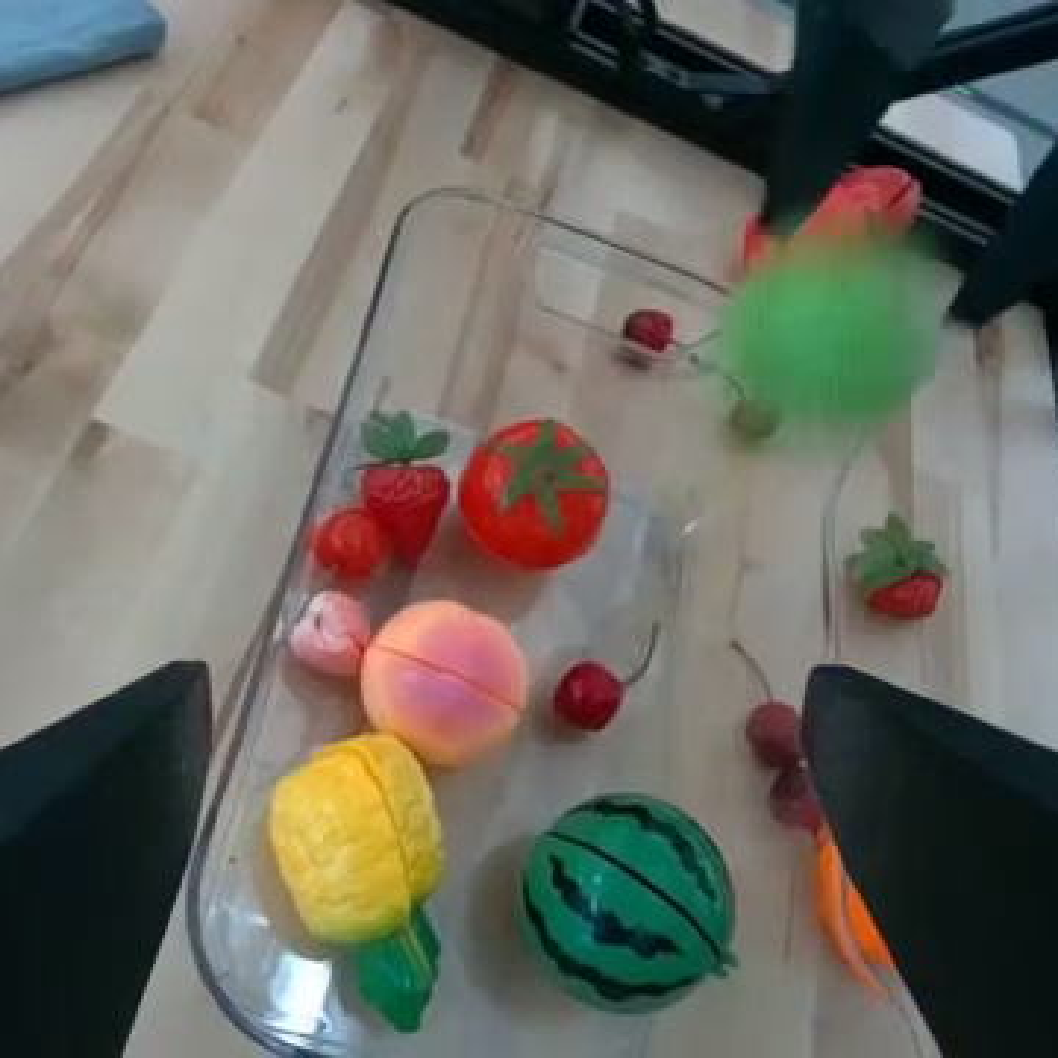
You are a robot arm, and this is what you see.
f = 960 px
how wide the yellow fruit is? 4.7 centimetres
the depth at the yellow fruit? 25.9 centimetres
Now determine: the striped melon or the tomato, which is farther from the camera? the tomato
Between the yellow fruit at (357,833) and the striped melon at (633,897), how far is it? 7.9 centimetres
